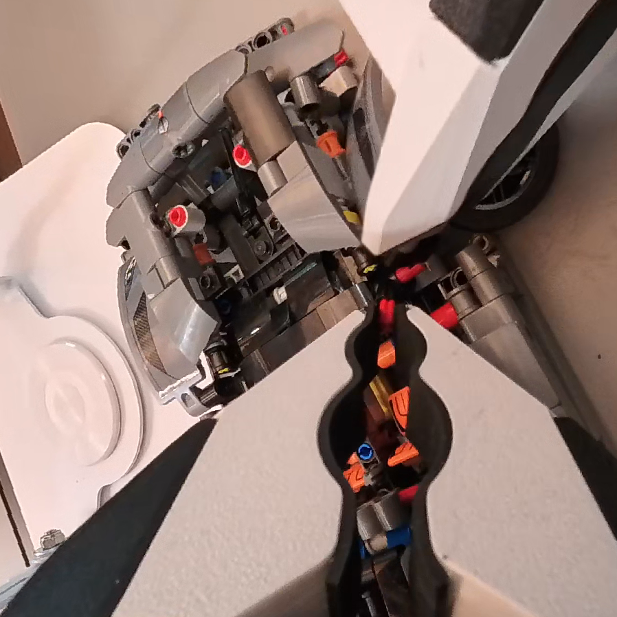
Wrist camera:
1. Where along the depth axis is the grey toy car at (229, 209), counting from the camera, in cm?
19.2 centimetres.
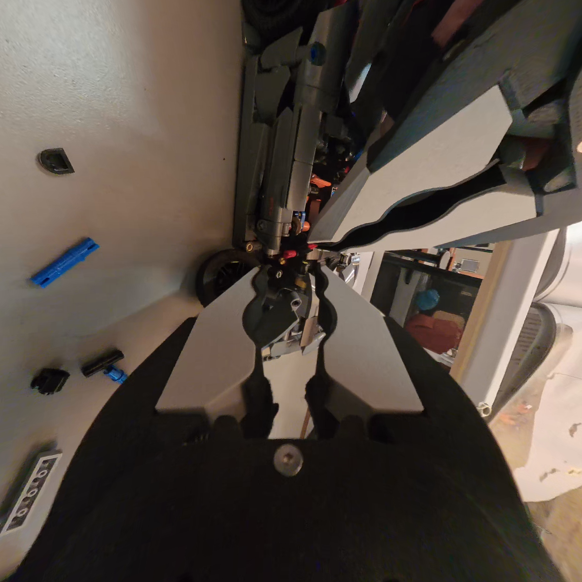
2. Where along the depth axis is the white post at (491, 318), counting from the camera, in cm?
22.0 centimetres.
